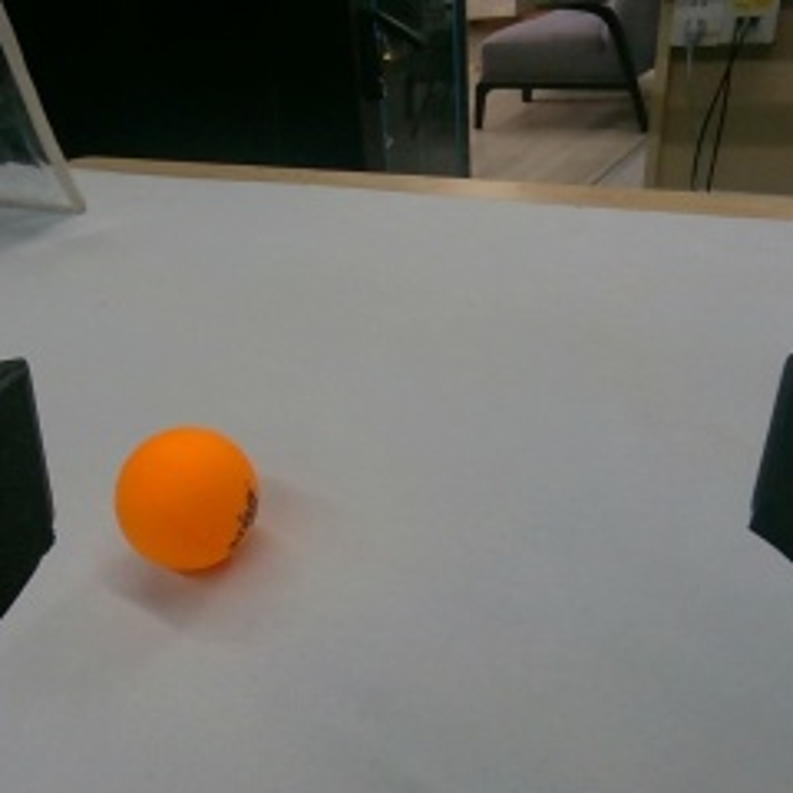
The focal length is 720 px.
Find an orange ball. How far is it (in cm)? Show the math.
Pixel: (186, 480)
Edge pixels: (122, 466), (247, 528)
Span in pixels = √((247 − 122)² + (528 − 466)²) = 140 px
Actual span ≈ 3.8 cm
Depth = focal length × actual span ÷ span in pixels = 720 × 3.8 ÷ 140 = 19.5 cm
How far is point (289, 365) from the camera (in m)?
0.30
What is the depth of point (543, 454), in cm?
23.2
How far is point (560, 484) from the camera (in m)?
0.22
